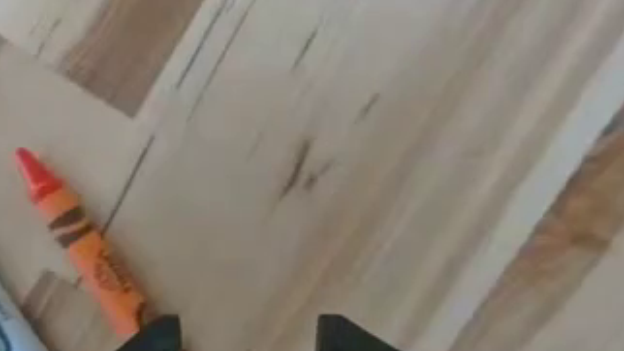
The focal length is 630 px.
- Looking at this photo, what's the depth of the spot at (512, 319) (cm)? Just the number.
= 14.9
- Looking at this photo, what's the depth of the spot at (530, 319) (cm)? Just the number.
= 15.0
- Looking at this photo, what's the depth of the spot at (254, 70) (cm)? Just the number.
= 14.2
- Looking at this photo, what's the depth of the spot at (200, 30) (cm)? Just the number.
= 14.0
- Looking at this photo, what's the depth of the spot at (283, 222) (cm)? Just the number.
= 14.3
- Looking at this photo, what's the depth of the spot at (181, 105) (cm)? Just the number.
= 14.0
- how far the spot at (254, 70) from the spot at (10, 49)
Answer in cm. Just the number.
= 5.6
